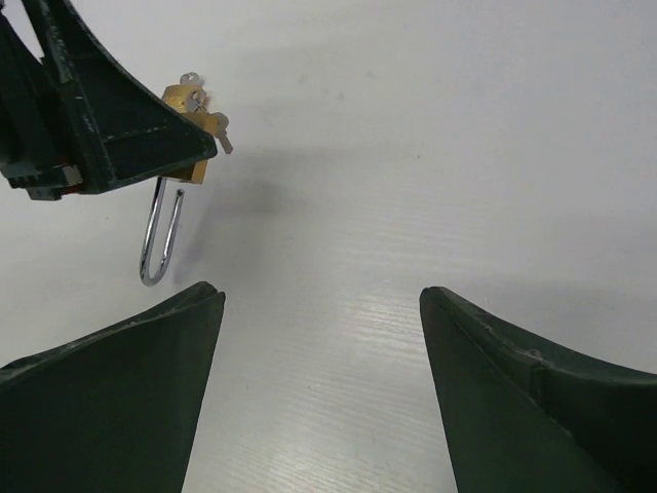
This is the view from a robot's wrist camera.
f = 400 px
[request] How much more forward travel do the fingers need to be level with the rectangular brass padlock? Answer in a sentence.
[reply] The along-axis distance from the fingertips to the rectangular brass padlock works out to 27.2 cm.
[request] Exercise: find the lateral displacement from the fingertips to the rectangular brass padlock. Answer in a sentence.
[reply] The arm's lateral step to align the jaws with the rectangular brass padlock is 13.6 cm to the left.
